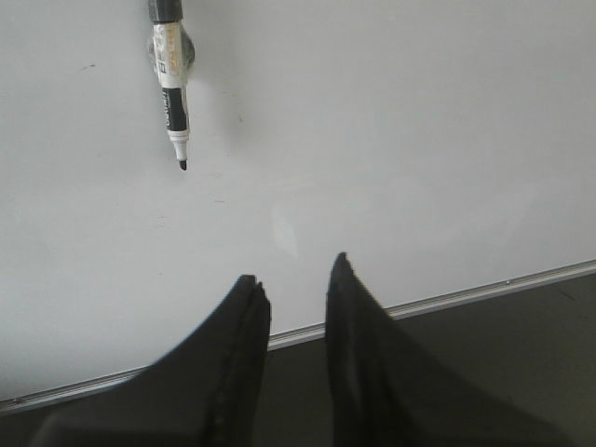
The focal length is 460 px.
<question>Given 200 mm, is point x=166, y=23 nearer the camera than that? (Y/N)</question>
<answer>N</answer>
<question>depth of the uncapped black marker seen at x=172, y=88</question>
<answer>Looks like 292 mm.</answer>
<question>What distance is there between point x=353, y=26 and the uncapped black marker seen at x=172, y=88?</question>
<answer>They're about 132 mm apart.</answer>
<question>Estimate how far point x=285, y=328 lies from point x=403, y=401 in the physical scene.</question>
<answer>Approximately 386 mm.</answer>
